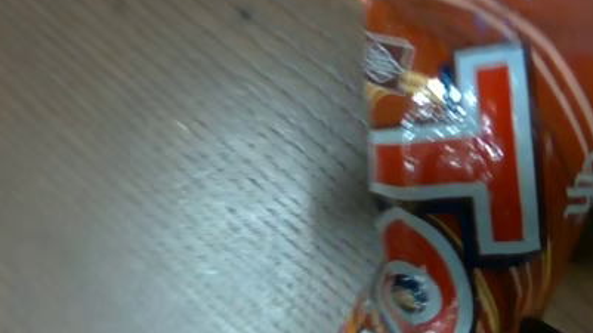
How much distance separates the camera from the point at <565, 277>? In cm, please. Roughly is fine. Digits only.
11
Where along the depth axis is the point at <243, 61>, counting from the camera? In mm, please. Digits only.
125
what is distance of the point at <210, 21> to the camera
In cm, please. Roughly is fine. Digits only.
13
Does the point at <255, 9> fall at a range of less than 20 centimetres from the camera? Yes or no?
Yes.
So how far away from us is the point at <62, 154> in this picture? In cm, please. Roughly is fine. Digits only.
15
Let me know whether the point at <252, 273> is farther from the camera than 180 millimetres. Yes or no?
No.
